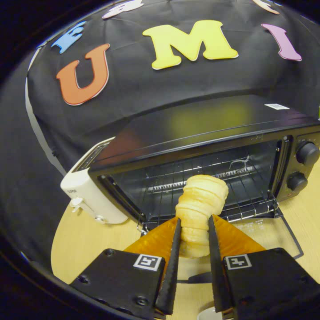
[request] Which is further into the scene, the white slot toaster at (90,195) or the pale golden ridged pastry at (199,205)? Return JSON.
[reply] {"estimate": "white slot toaster"}
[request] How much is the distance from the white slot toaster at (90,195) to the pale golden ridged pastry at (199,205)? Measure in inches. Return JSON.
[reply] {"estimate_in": 7.8}
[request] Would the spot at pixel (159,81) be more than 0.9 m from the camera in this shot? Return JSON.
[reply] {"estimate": false}
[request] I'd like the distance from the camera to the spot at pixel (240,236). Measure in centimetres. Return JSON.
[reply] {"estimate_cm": 8.2}
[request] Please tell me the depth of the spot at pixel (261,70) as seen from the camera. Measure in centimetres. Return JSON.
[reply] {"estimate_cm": 35.5}
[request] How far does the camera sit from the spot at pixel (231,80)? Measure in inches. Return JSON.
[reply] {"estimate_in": 16.4}
